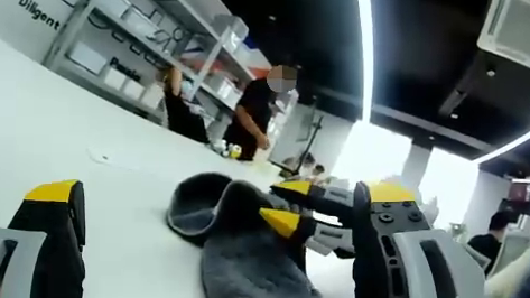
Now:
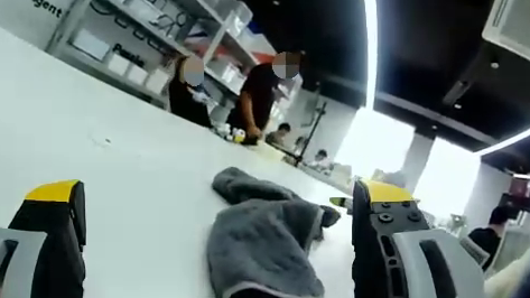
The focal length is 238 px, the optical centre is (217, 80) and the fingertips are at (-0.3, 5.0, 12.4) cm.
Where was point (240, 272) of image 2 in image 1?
[235, 290]
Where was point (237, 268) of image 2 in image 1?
[232, 286]
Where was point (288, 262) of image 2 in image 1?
[282, 278]
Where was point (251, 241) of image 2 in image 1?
[245, 259]
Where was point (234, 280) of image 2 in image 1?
[230, 297]
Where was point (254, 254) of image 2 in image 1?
[248, 272]
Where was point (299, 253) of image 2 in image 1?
[293, 269]
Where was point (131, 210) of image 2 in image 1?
[129, 225]
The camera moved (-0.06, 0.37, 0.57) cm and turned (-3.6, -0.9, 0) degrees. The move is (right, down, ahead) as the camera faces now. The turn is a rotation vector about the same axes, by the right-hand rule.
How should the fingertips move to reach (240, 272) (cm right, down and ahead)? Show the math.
In image 1: (235, 290)
Lens distortion: too large to triangulate
Depth by eye ~ 15.9 cm
Right of the camera ~ 2.1 cm
Down from the camera ~ 17.1 cm
Offset = (right, down, depth) - fingertips = (2.1, 17.1, 15.9) - (-0.3, 5.0, 12.4) = (2.4, 12.1, 3.5) cm
Between the fingers? no
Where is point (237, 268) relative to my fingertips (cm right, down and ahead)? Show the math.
In image 1: (232, 286)
Lens distortion: too large to triangulate
Depth by eye ~ 16.3 cm
Right of the camera ~ 1.9 cm
Down from the camera ~ 16.9 cm
Offset = (right, down, depth) - fingertips = (1.9, 16.9, 16.3) - (-0.3, 5.0, 12.4) = (2.2, 11.9, 3.9) cm
Between the fingers? no
